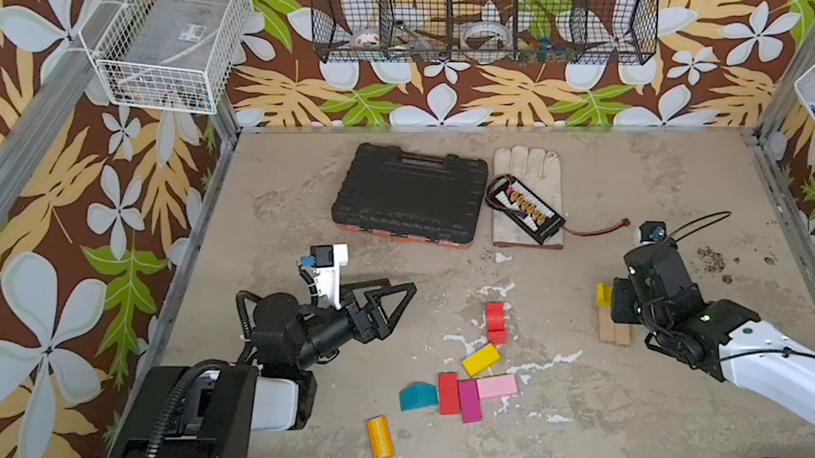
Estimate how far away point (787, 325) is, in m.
0.949
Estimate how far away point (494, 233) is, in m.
1.049
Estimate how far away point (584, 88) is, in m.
1.190
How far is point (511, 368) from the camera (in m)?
0.900
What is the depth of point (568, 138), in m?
1.219
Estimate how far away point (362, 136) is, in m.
1.235
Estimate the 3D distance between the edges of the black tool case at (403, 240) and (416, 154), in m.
0.196
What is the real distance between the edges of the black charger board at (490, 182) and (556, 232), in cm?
16.1
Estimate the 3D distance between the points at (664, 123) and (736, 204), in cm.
25.1
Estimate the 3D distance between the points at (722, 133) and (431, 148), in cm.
65.0
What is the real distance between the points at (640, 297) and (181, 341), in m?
0.743
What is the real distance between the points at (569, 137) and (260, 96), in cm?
67.6
